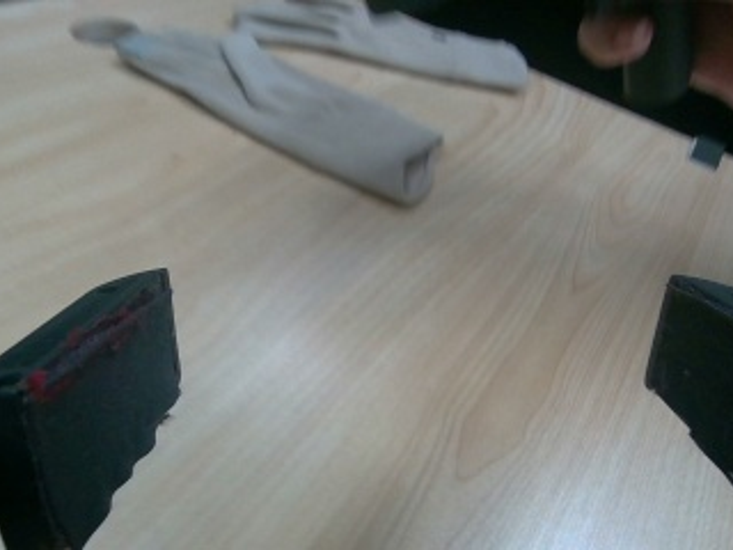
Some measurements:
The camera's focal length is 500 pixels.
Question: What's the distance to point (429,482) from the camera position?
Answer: About 180mm

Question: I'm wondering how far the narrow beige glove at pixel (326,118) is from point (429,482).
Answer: About 237mm

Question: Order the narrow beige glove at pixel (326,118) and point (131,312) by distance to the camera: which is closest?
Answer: Point (131,312)

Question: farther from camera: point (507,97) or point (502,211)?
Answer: Point (507,97)

